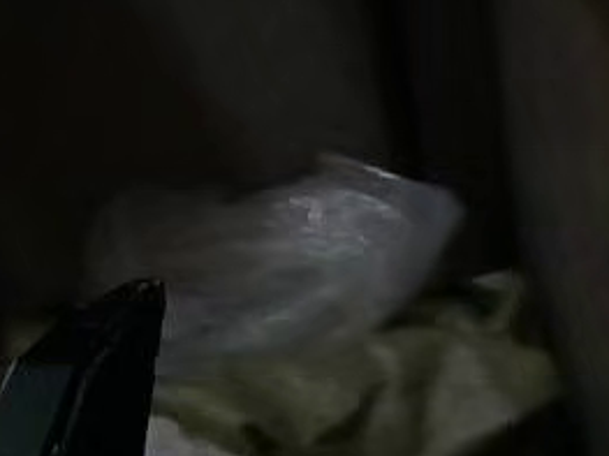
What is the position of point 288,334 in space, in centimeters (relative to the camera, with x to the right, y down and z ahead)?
(-1.2, 8.5, 76.9)

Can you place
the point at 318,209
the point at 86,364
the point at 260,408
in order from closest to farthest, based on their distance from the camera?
the point at 86,364 < the point at 260,408 < the point at 318,209

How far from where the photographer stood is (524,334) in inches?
31.52

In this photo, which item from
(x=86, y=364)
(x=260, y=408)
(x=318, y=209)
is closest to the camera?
(x=86, y=364)

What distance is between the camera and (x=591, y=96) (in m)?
0.483

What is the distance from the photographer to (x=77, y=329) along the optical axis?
92mm

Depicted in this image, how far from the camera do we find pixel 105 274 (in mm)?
878

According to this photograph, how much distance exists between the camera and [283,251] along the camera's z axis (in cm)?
83.0

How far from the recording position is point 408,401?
2.319 ft

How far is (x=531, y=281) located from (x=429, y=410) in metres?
0.188

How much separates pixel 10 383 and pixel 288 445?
588mm

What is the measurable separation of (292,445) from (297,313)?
0.143 meters

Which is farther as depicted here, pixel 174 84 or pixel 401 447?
pixel 174 84

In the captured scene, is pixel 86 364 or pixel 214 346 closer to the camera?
pixel 86 364

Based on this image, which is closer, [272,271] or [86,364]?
[86,364]

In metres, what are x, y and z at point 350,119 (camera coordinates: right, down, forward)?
(0.050, -0.116, 0.987)

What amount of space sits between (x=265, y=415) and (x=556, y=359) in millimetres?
244

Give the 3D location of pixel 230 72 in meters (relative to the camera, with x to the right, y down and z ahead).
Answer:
(-0.075, -0.160, 0.965)

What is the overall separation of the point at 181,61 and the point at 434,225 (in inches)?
12.48

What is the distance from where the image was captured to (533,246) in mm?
781

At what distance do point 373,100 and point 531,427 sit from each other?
1.297 ft

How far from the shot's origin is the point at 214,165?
103.1 cm

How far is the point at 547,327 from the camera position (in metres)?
0.783
